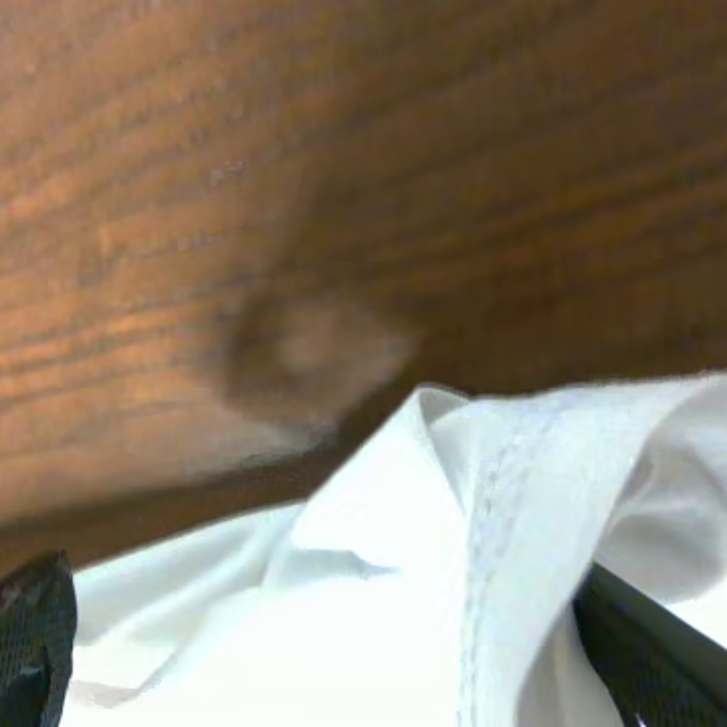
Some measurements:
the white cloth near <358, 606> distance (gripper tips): 1.2 inches.
